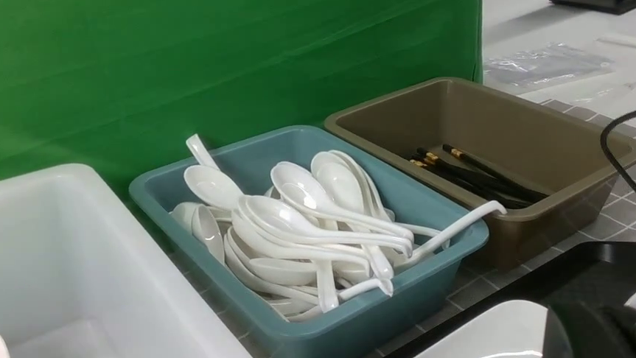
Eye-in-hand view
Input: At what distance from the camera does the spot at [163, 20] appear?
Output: The camera depth at the spot at [163, 20] is 65.3 centimetres.
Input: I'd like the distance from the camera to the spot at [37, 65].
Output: From the lens, the spot at [37, 65] is about 60.5 centimetres away.
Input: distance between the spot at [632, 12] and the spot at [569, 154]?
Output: A string stretched from the spot at [632, 12] to the spot at [569, 154] would measure 85.2 centimetres.
